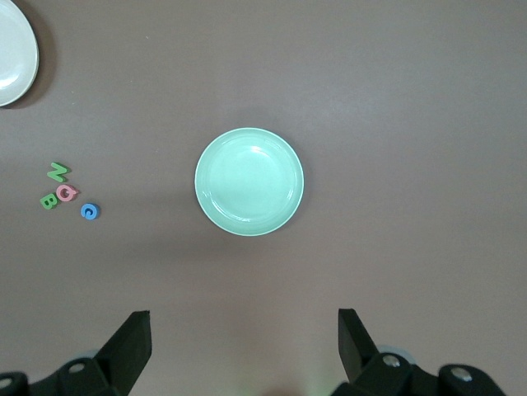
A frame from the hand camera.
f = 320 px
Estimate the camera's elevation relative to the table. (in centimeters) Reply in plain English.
The lens's height over the table is 60.0cm.
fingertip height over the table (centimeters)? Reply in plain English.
The fingertips are 44.9cm off the table.
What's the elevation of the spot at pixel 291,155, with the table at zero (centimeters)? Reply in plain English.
Relative to the table, the height of the spot at pixel 291,155 is 1.8cm.
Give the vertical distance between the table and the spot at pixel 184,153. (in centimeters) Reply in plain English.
The spot at pixel 184,153 is 0.0cm above the table.
